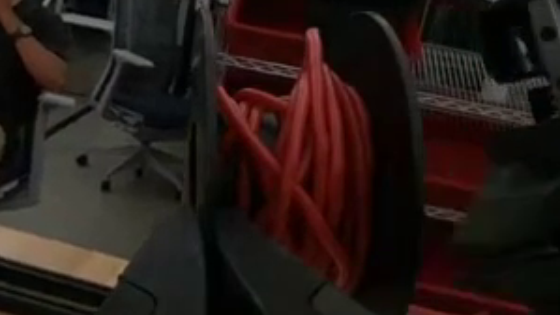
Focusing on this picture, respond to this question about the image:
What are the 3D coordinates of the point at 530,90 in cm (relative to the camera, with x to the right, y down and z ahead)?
(10.3, -2.8, 27.8)

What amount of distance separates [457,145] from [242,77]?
754mm

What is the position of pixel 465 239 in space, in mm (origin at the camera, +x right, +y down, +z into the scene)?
(58, 26, 213)

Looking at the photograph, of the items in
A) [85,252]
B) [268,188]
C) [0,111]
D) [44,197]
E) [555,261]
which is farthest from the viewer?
[44,197]

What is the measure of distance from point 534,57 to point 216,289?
221 mm

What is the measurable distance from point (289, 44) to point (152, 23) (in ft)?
5.74

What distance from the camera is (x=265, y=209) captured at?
0.12 meters

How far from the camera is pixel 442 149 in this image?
2092mm

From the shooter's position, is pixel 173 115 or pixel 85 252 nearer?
pixel 85 252

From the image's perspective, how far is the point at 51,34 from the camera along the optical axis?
183.7 centimetres

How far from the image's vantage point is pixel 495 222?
0.706 ft

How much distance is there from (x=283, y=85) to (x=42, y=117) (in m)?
0.75

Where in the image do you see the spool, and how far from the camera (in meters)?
[315,162], 0.134 meters

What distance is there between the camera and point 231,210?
10.3 cm

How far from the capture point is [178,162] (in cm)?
331.0

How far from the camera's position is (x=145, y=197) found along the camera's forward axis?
119.16 inches

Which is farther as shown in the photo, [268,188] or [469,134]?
[469,134]

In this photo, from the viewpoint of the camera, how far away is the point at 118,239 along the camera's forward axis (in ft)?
8.25
